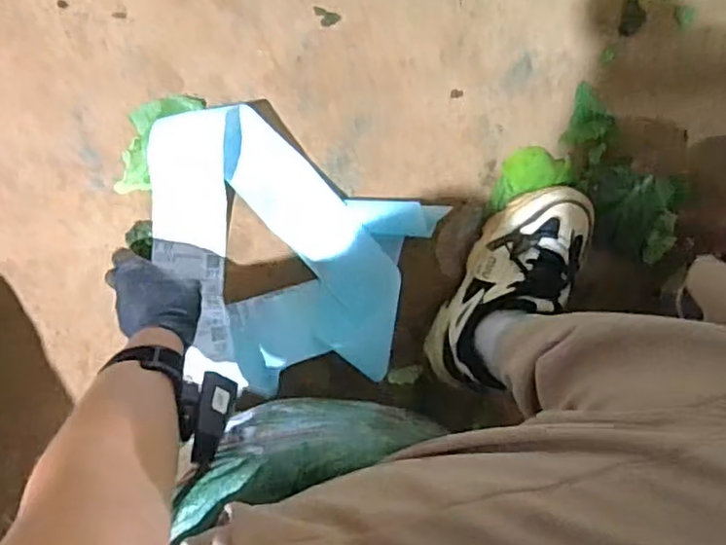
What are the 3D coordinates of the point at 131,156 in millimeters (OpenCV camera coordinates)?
(-230, -116, 634)

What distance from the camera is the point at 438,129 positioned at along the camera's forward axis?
2.188ft

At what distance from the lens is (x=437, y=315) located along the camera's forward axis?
26.82 inches

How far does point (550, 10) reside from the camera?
0.661 metres

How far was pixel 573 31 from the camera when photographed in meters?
0.662

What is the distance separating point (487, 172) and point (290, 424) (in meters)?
0.341

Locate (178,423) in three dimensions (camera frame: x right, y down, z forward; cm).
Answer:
(-13.2, 10.8, 45.6)

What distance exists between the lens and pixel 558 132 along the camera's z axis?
26.55 inches

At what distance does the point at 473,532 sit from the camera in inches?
12.61

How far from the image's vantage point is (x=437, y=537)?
327 mm

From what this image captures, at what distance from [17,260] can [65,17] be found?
24.5cm

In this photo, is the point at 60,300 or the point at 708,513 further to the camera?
the point at 60,300

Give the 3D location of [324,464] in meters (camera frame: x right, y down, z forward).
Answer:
(-0.028, 0.138, 0.460)

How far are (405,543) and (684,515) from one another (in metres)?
0.135

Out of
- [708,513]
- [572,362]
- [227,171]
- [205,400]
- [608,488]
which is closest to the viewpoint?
[708,513]

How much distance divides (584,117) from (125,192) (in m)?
0.481

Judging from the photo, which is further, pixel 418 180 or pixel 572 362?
pixel 418 180

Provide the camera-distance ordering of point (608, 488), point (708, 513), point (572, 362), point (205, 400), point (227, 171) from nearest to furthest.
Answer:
1. point (708, 513)
2. point (608, 488)
3. point (572, 362)
4. point (205, 400)
5. point (227, 171)

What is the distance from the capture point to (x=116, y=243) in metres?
0.655

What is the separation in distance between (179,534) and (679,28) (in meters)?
0.677

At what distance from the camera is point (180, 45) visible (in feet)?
2.076

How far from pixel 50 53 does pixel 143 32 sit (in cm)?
9.1

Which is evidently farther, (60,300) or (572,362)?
(60,300)
